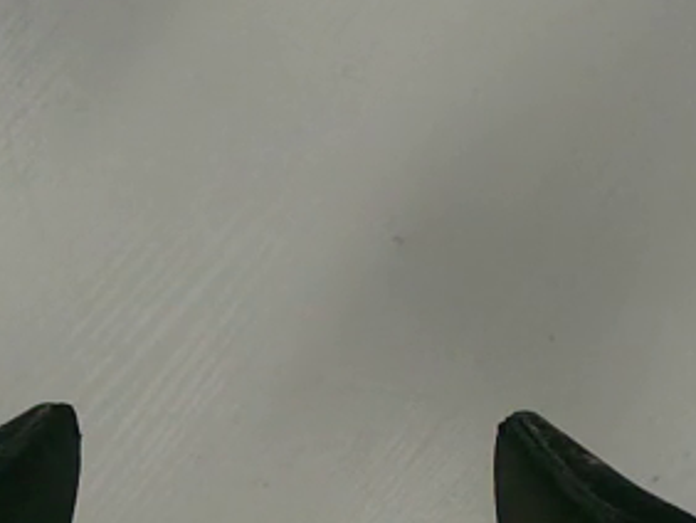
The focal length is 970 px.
what depth is point (512, 346) at
Tell me briefly.
In this image, the depth of point (512, 346) is roughly 358 millimetres.
How far does point (159, 159) lie from the point of view of this shot? Tell me briefly.
The estimated depth of point (159, 159) from the camera is 328 millimetres.
i need the depth for point (294, 178)
Tell me briefly.
Point (294, 178) is at a depth of 337 millimetres.
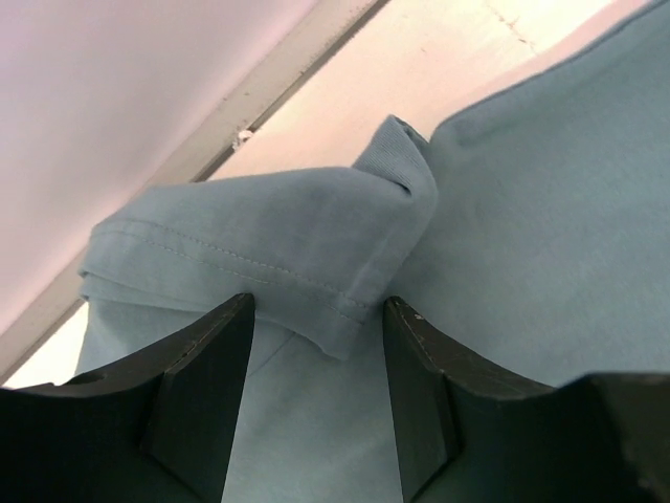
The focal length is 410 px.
what depth is point (193, 123) at
Tell me briefly.
In this image, the depth of point (193, 123) is roughly 202 millimetres.
How far does point (238, 214) lie from the point of view of this shot? Tell me briefly.
The estimated depth of point (238, 214) from the camera is 143 millimetres.
i need the depth for point (383, 374)
Tell me briefly.
Point (383, 374) is at a depth of 153 millimetres.
